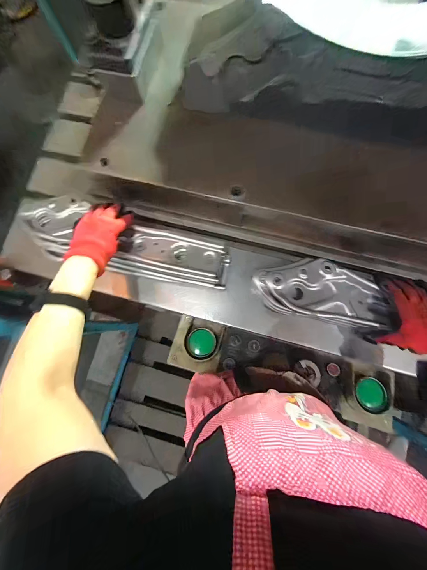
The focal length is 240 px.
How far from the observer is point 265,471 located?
200mm

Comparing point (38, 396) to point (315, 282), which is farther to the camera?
point (315, 282)

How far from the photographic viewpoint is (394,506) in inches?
7.35

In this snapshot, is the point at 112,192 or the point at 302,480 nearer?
the point at 302,480

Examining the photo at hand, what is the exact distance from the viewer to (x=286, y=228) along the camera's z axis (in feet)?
1.632

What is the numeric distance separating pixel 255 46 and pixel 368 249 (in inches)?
15.79

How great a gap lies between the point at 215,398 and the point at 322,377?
30.3 centimetres

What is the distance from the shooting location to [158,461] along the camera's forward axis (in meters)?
1.318

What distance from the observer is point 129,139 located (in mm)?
452

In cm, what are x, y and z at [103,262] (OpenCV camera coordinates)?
(-18.7, -3.7, 40.3)

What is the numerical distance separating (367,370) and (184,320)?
0.488 metres

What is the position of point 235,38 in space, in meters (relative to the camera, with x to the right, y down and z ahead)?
(0.031, -0.346, 0.334)

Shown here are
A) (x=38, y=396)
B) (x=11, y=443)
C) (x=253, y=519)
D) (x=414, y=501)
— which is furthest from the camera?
(x=38, y=396)

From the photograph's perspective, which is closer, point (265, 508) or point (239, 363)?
point (265, 508)

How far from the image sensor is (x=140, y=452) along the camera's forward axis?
1312mm

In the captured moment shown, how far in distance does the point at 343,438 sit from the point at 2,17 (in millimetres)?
3005

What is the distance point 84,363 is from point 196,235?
74.2 cm

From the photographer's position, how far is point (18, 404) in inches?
9.84

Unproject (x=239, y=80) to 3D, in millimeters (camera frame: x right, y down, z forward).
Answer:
(40, -314, 366)

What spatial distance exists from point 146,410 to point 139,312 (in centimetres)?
56.6

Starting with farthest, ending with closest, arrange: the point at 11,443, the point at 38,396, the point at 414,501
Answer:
the point at 38,396 → the point at 11,443 → the point at 414,501

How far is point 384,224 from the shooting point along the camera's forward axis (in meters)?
0.456

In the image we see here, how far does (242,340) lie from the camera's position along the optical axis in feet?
2.013
